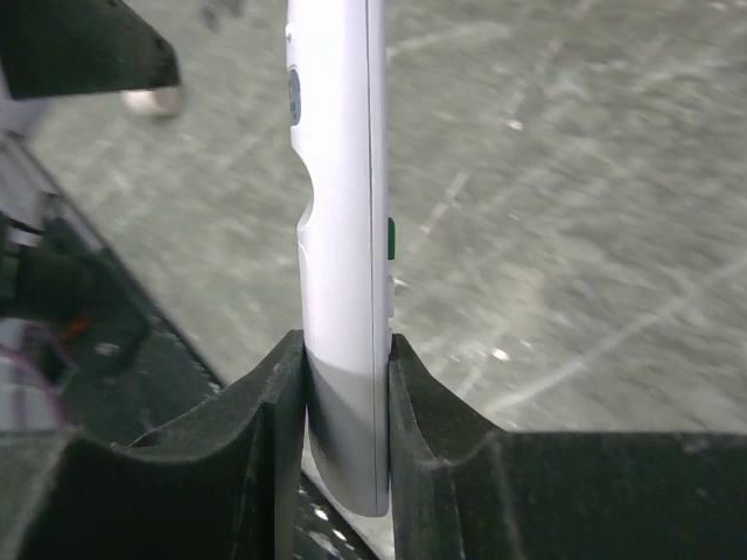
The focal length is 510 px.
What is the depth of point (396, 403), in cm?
9.3
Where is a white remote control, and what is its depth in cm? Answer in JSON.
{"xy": [334, 32], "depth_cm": 9.9}
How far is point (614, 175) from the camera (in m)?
0.280
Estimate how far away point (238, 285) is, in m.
0.388
